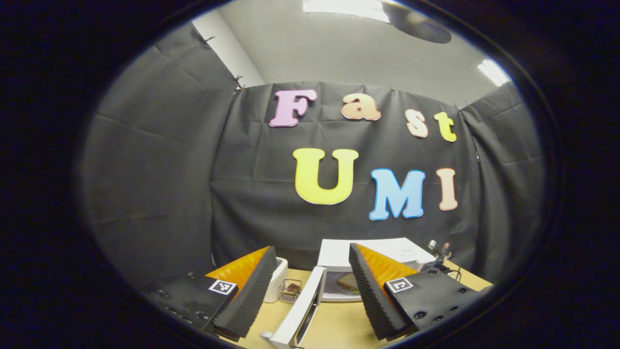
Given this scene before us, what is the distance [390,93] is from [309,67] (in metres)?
1.702

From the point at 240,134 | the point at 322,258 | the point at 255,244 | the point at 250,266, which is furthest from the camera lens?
the point at 240,134

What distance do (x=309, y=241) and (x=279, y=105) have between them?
98.1cm

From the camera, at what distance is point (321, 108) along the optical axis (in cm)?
91.2

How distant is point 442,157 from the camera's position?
2.555ft

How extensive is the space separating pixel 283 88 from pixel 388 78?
1.910m

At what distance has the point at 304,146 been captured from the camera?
87.2 centimetres

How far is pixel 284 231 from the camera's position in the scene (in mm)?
763

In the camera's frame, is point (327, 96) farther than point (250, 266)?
Yes

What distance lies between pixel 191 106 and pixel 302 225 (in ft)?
3.142

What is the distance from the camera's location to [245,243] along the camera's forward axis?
30.63 inches

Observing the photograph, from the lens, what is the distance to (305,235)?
2.486 feet

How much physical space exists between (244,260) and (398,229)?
894 millimetres

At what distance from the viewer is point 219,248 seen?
2.557ft

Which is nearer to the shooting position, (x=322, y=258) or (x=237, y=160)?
(x=322, y=258)

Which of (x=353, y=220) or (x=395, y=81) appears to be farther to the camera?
(x=395, y=81)

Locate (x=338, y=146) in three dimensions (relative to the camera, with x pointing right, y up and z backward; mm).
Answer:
(161, 203, -861)

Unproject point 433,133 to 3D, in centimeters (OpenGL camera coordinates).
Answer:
(89.1, 36.7, -80.9)

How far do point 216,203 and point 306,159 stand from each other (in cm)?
61.1

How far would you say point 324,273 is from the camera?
1.405 ft

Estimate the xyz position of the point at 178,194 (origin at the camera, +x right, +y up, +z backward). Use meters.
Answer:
(-0.637, -0.091, -0.540)

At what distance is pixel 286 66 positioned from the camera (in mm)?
1855

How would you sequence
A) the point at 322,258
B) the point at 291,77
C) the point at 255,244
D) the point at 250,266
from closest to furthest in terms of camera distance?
the point at 250,266 < the point at 322,258 < the point at 255,244 < the point at 291,77
